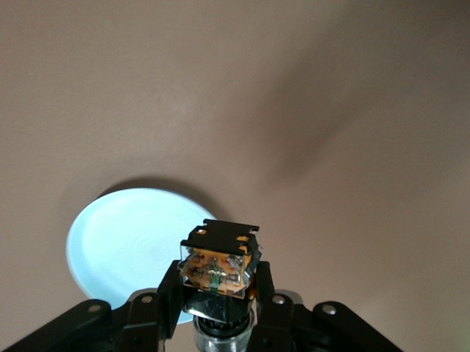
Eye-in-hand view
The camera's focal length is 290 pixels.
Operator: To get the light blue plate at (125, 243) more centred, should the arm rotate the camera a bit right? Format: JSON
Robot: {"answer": "no"}
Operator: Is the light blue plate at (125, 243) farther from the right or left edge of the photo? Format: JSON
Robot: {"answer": "right"}
